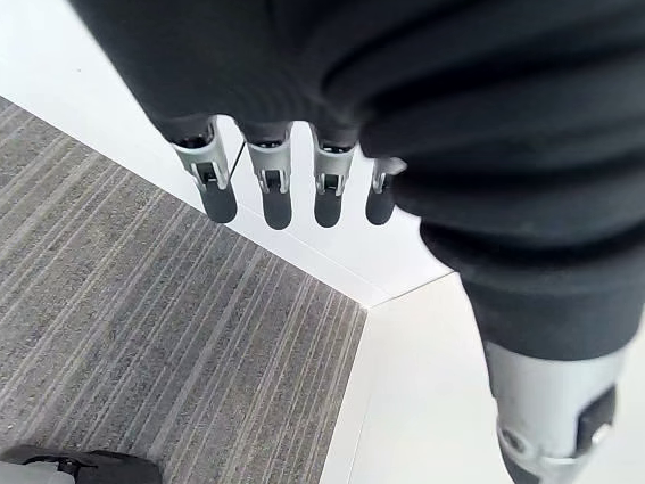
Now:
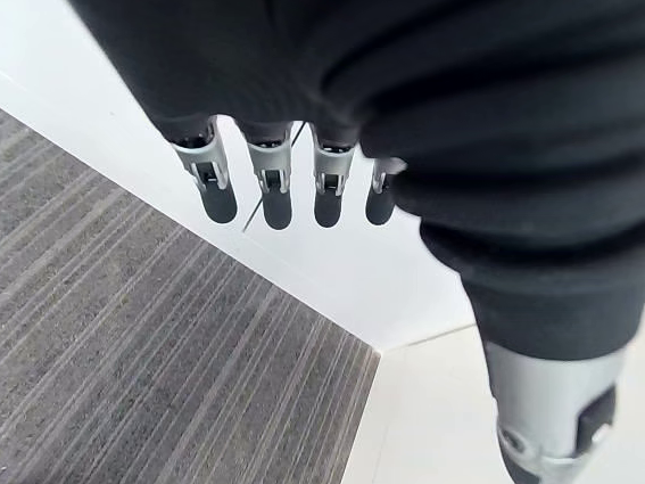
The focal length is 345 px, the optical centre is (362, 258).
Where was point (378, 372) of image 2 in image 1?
[366, 327]
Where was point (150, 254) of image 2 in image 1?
[133, 218]
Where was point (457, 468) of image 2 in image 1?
[439, 401]
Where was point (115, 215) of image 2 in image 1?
[93, 180]
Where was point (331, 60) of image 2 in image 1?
on the gripper
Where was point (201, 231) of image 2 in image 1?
[183, 195]
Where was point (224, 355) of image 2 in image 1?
[216, 315]
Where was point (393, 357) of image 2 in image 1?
[379, 311]
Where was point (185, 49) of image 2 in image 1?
on the gripper
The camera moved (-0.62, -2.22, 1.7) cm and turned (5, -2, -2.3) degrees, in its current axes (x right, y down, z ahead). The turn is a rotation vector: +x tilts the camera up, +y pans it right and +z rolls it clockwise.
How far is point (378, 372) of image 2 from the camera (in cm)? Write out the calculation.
Same point in image 1: (366, 327)
Lens distortion: small
Without the rotation = (366, 327) rotated by (-5, 2, 2.3) degrees = (375, 359)
Parallax in y = 359 - 372 = -13 px
Pixels from centre = 359 - 258 = 101 px
Depth = (focal length * move down - pixels from centre * move ahead) / parallax = (345 * (-2.22) - 101 * 1.7) / (-13) = (-765.9 - 171.7) / (-13) = -937.6 / (-13) = 72.1 cm
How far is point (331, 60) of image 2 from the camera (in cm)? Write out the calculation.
Same point in image 1: it moves with the camera, so can't triangulate
Depth: about 6.0 cm
